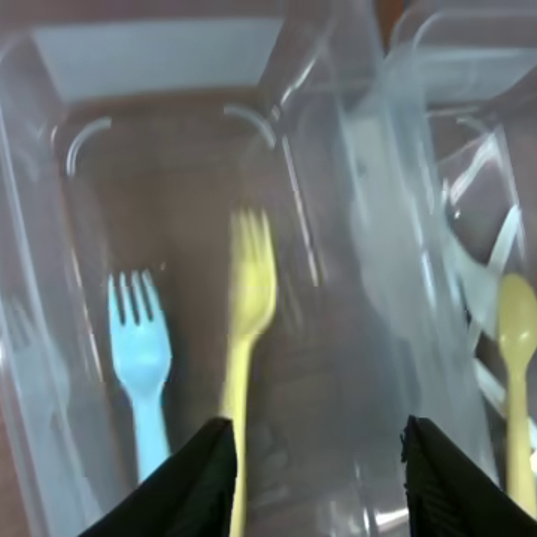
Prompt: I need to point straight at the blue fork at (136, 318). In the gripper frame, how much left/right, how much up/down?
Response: left: 8.6 centimetres, down: 4.6 centimetres

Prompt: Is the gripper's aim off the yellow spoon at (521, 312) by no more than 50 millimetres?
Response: no

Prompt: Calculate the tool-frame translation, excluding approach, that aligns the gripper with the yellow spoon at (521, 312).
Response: right: 11.1 centimetres, down: 7.0 centimetres

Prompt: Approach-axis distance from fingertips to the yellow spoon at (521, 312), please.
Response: 16.4 centimetres

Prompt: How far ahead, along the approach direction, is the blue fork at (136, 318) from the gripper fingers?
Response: 11.9 centimetres

